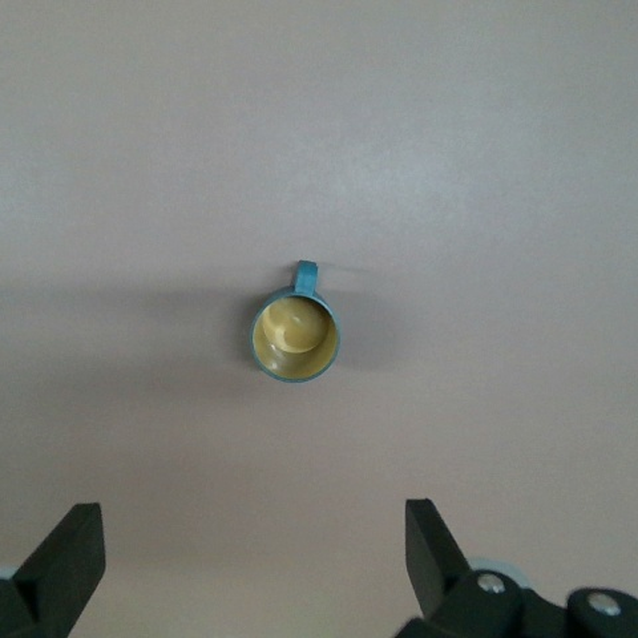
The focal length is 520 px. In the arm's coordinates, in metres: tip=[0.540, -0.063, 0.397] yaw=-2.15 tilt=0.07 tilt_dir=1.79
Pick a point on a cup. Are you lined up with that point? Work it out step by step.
Cup: pixel (294, 338)
Where the gripper would land: (293, 318)
Offset right in the image ~ 0.001 m
Offset up in the image ~ -0.022 m
Image right, in the arm's axes = (cos(yaw), sin(yaw)) = (cos(-2.15), sin(-2.15)) = (-0.547, -0.837)
Image up, in the arm's axes = (-sin(yaw), cos(yaw)) = (0.837, -0.547)
Move = offset right * image right + offset up * image up = 0.001 * (-0.547, -0.837) + (-0.022) * (0.837, -0.547) = (-0.019, 0.011) m
Goal = tip + move = (0.540, -0.063) + (-0.019, 0.011) = (0.521, -0.052) m
Length of the move = sqrt((-0.019)**2 + 0.011**2) = 0.022 m
Lined up (within 0.02 m)? 0.022 >= 0.02, so no
